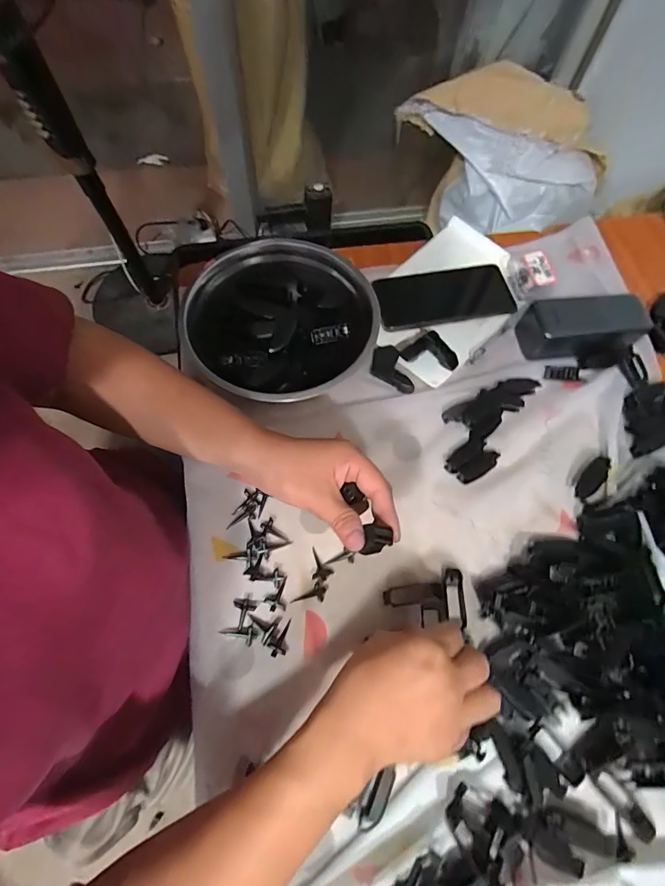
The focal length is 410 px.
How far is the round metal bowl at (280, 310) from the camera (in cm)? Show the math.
Edge pixels: (179, 320), (380, 320)
Actual span parallel to the image plane ≈ 22.6 cm
Span in the image = 380 - 179 = 201 px
Depth = focal length · actual span / span in the image = 410 · 22.6 / 201 = 46.1 cm
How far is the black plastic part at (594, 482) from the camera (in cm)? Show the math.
Edge pixels: (574, 495), (610, 460)
Actual span parallel to the image plane ≈ 5.2 cm
Span in the image = √((610 - 574)² + (495 - 460)²) = 50 px
Depth = focal length · actual span / span in the image = 410 · 5.2 / 50 = 42.6 cm
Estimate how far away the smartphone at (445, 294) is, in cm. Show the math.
Edge pixels: (379, 305), (510, 289)
Actual span parallel to the image plane ≈ 16.3 cm
Span in the image = √((510 - 379)² + (305 - 289)²) = 132 px
Depth = focal length · actual span / span in the image = 410 · 16.3 / 132 = 50.6 cm
